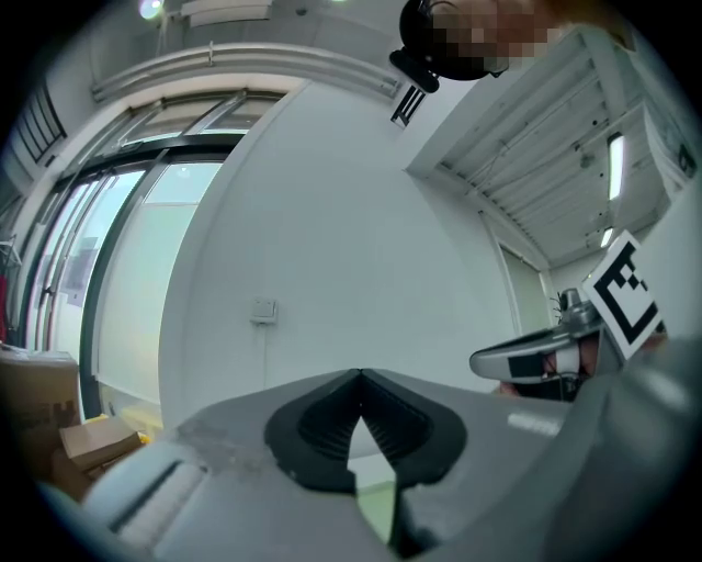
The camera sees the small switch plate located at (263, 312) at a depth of 49.3 centimetres.
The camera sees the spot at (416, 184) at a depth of 114.8 centimetres.
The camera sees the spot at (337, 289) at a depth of 64.1 centimetres.
